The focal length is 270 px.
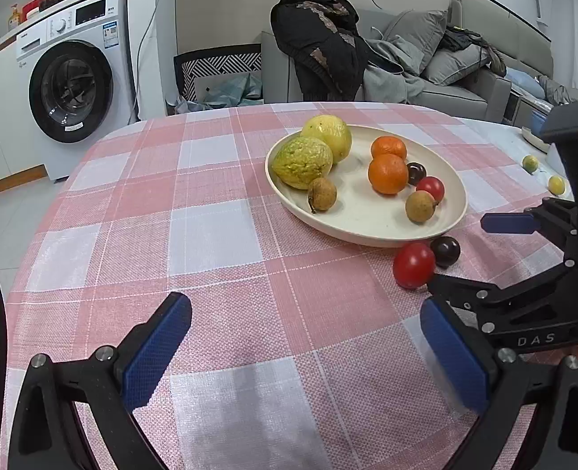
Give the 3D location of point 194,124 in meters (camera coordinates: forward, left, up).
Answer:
(0.392, 0.153, 0.173)

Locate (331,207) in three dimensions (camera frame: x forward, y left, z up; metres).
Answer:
(0.240, -0.038, 0.024)

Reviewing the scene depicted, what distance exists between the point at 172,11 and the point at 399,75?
1256 mm

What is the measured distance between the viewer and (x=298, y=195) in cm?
25.0

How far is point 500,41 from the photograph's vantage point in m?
1.406

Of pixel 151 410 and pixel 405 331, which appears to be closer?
pixel 151 410

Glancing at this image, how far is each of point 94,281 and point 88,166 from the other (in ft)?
0.740

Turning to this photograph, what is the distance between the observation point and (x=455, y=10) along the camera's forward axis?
4.126 feet

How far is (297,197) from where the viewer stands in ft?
0.817

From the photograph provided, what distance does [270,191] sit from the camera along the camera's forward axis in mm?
263

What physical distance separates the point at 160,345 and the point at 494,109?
1.820 metres

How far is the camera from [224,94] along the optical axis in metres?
1.454

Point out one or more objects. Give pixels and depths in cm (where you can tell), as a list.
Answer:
- dark jacket [317,39]: 75.0 cm
- cream plate [357,222]: 22.6 cm
- washing machine [72,84]
- grey sofa [489,88]: 108.0 cm

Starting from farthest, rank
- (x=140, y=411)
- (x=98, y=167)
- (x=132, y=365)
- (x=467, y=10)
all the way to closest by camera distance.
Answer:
(x=467, y=10), (x=98, y=167), (x=140, y=411), (x=132, y=365)

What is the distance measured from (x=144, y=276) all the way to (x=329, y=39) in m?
0.924

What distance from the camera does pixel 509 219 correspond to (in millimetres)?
181

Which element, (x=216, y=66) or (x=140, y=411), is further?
(x=216, y=66)

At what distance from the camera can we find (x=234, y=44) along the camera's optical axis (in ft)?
4.436
